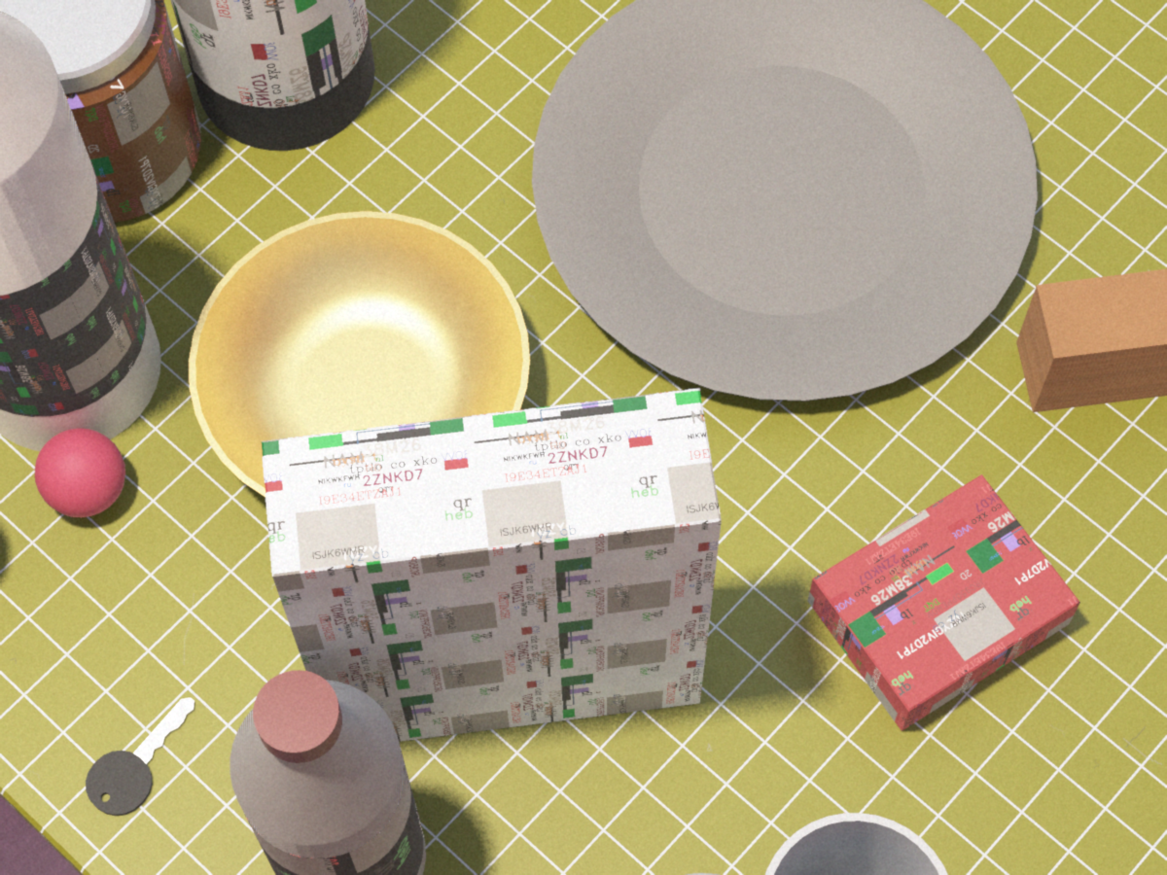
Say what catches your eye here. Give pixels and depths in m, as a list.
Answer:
- bottle [326, 781]: 0.867 m
- plate [785, 190]: 1.155 m

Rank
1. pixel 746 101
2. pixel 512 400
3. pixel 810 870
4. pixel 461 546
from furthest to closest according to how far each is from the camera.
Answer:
pixel 746 101
pixel 512 400
pixel 810 870
pixel 461 546

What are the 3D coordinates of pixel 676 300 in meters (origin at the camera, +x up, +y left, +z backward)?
(0.064, -0.043, -1.127)

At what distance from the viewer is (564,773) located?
1.04 metres

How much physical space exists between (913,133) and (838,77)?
47 millimetres

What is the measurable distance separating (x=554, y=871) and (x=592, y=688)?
8.1 centimetres

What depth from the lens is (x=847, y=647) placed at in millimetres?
1056

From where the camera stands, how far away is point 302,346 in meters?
1.12

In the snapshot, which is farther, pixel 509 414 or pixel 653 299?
pixel 653 299

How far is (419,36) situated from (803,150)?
0.653ft

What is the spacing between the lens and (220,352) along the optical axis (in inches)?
43.32

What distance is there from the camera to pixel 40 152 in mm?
907

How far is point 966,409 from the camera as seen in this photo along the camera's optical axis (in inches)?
43.78

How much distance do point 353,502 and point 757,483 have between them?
11.17 inches

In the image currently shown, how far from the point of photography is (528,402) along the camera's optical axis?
1.11 metres

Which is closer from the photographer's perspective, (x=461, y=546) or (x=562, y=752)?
(x=461, y=546)

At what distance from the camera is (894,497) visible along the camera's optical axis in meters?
1.09

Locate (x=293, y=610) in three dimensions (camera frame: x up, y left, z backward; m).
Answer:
(-0.063, 0.106, -0.887)
